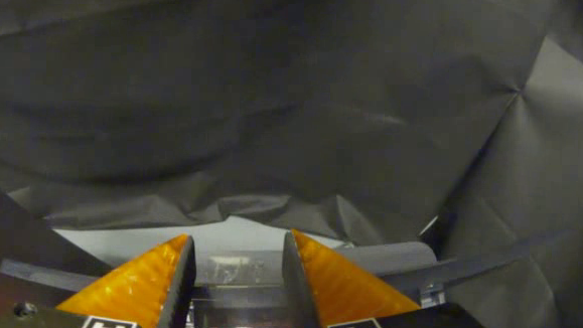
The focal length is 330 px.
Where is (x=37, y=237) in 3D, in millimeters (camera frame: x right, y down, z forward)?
(-226, 92, 224)

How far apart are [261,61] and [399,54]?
0.248 m

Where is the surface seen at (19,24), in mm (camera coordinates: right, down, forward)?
(-408, -224, 312)

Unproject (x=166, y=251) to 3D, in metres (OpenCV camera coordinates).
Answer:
(-0.053, 0.046, 0.132)

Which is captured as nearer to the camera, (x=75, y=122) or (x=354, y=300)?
(x=354, y=300)

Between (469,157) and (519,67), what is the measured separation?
25.3 cm

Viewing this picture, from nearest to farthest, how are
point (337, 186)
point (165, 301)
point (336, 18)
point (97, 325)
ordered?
point (97, 325)
point (165, 301)
point (336, 18)
point (337, 186)

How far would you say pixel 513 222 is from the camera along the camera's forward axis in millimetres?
546

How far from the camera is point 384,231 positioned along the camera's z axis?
0.968 m

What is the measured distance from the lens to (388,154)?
28.94 inches

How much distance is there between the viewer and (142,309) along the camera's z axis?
0.288ft

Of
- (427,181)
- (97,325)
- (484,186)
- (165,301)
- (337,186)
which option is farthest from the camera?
(337,186)

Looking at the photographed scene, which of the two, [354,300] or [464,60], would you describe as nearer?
[354,300]

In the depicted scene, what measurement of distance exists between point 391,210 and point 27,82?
940 millimetres

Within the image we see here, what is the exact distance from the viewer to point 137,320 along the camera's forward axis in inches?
3.20

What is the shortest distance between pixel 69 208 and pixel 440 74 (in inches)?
44.99

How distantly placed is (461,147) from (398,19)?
0.337 metres

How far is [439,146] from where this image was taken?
0.650 metres

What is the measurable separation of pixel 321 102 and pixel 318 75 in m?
0.079

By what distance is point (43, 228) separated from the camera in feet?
0.780

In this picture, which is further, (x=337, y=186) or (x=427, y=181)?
(x=337, y=186)

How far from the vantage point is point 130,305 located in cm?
8.9

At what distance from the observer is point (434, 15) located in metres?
0.443
